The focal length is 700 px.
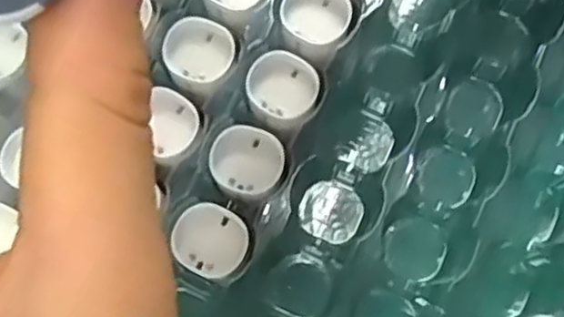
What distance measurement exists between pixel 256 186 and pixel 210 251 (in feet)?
0.111

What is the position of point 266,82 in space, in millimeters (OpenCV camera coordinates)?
(-7, -34, 314)

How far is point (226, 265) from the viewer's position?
11.55 inches

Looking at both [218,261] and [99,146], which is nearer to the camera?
[99,146]

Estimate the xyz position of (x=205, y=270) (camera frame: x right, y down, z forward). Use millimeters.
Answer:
(-32, 46, 293)

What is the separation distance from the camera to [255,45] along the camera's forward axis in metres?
0.306

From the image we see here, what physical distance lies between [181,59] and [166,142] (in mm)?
39

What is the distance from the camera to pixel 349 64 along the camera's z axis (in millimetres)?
341

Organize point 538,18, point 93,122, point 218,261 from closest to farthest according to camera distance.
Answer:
point 93,122
point 218,261
point 538,18

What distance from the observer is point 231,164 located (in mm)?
306

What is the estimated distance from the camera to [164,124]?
0.305 m

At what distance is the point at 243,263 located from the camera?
29.5 cm

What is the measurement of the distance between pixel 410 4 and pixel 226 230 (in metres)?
0.146

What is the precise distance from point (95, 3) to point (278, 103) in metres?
0.216

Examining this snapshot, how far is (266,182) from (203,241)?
3.6 cm

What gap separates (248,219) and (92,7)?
20.9 cm

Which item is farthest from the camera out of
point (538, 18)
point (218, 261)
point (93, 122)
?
point (538, 18)

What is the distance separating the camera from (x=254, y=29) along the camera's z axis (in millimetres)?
307

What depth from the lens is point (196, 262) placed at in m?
0.294

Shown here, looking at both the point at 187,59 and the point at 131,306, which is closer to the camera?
the point at 131,306

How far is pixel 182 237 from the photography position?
11.62 inches

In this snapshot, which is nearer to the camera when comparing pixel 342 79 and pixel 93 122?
pixel 93 122

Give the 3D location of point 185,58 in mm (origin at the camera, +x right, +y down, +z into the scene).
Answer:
(-43, -45, 314)
